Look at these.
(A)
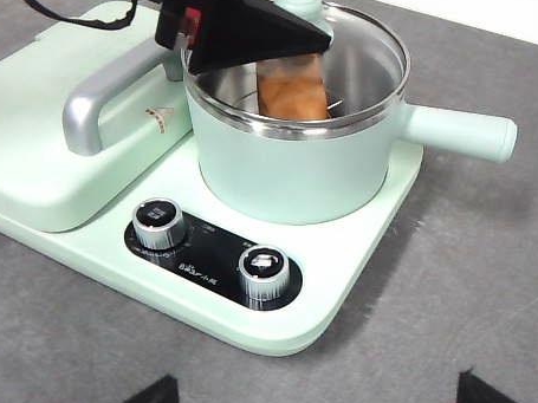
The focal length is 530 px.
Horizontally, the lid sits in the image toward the right.
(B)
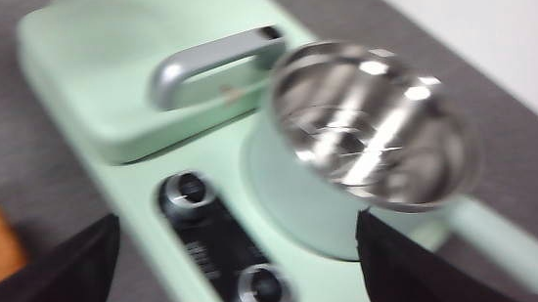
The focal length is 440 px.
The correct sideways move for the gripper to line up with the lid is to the left.
